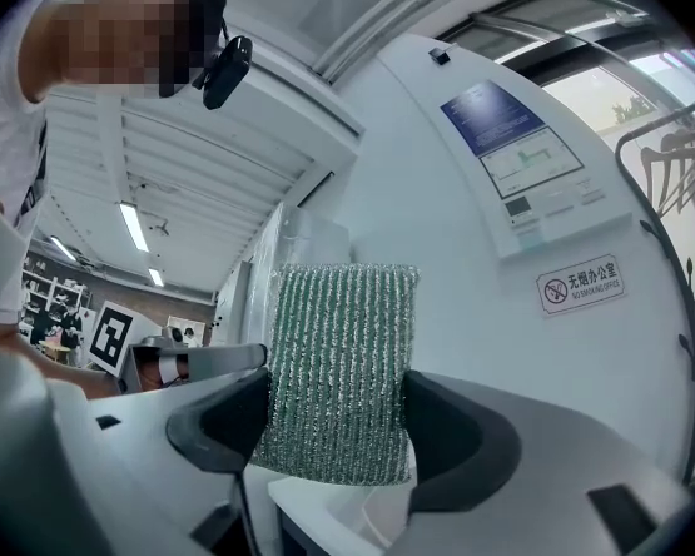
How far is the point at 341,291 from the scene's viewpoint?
0.331 ft

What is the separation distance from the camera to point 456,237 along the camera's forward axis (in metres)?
0.602

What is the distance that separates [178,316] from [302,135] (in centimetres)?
504.1

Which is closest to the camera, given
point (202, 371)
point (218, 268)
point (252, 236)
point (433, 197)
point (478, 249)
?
point (202, 371)

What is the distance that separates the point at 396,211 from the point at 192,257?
355.8 cm

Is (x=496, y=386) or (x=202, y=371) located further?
(x=496, y=386)

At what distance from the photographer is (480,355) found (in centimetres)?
46.0

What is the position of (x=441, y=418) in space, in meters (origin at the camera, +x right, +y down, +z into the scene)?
(0.035, 0.051, 0.056)

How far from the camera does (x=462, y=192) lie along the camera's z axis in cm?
61.1

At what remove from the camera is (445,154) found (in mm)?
694

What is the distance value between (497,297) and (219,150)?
6.855 ft

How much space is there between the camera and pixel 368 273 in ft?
0.335

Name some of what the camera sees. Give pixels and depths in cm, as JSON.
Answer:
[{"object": "scrubber", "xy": [342, 358], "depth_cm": 9.0}]

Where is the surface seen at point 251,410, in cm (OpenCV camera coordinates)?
(-4.2, 5.9, 6.7)

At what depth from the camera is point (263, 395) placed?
0.258 feet

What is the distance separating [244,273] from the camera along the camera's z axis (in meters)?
0.930

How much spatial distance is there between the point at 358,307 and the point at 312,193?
172.1cm

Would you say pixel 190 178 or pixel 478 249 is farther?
pixel 190 178
